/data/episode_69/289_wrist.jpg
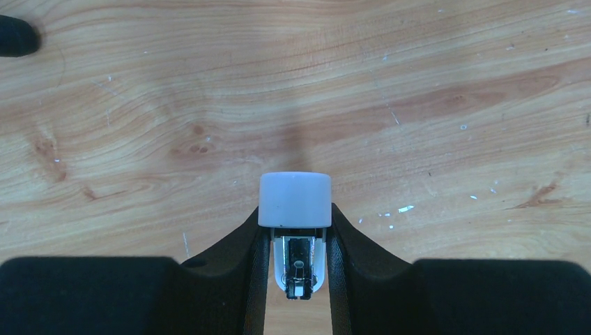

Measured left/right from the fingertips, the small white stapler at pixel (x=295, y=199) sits 1 mm left.
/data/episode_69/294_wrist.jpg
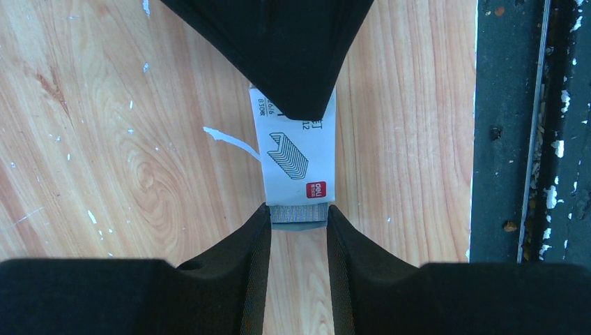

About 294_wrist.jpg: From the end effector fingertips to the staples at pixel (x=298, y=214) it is 13 mm.
